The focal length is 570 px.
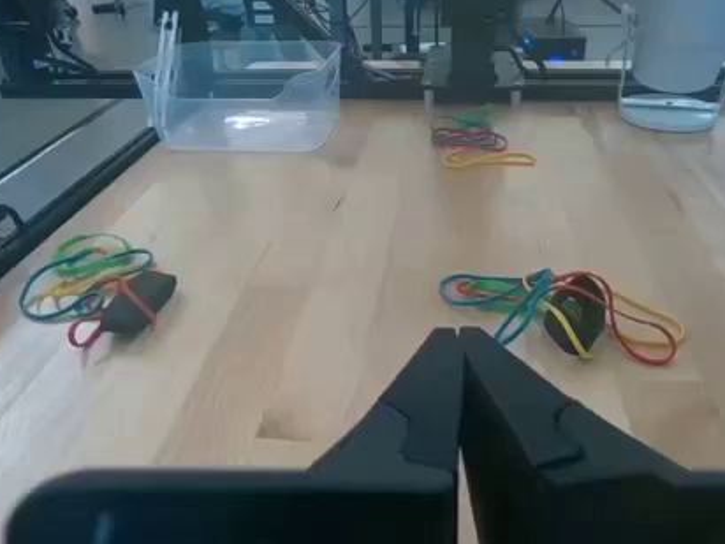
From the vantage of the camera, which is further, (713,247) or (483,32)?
(483,32)

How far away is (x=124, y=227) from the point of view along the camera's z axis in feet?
1.58

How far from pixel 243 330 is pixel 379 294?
91 mm

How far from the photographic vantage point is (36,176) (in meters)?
2.58

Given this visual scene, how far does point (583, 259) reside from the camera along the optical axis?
406mm

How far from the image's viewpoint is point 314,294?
38.8 centimetres

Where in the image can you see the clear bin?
(241, 95)

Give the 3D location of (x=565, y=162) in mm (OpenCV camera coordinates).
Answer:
(200, -107, 549)

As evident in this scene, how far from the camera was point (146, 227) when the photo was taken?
1.575 ft

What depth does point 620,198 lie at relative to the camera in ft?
1.58

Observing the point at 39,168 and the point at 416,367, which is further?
the point at 39,168

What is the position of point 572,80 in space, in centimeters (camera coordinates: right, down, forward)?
(27.0, -24.6, 71.4)

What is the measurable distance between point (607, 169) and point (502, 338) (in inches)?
10.91

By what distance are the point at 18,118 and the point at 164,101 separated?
312.6cm

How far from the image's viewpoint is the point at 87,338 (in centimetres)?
36.6

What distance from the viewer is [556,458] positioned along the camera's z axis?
6.1 cm

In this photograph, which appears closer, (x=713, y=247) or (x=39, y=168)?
(x=713, y=247)

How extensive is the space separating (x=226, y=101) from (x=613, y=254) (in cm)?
41.0
